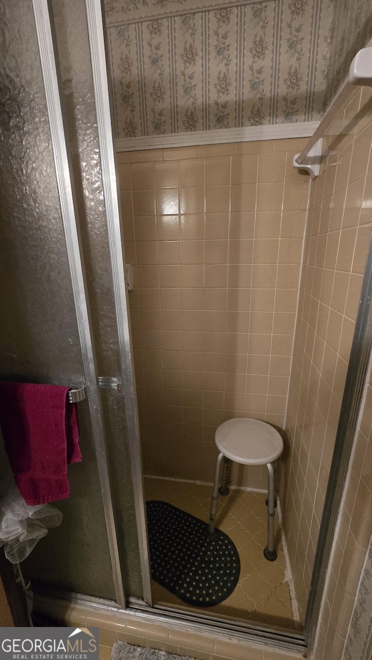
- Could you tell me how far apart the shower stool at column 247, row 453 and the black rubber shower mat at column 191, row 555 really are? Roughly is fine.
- In the real scene, the shower stool at column 247, row 453 and the black rubber shower mat at column 191, row 555 are separated by 0.51 meters, point to point.
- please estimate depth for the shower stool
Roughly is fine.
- Measured from the camera, the shower stool is 1.24 meters away.
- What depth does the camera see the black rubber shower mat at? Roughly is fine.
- The image puts the black rubber shower mat at a depth of 1.30 meters.
